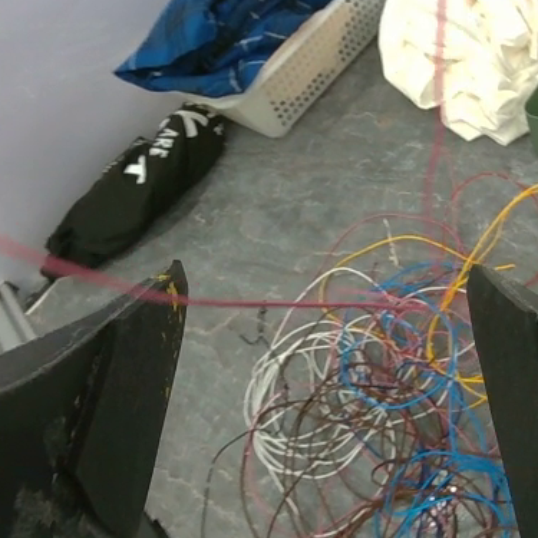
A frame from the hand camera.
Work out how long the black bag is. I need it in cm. 25.9 cm.
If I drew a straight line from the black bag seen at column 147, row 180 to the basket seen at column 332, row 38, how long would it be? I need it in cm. 27.7 cm.
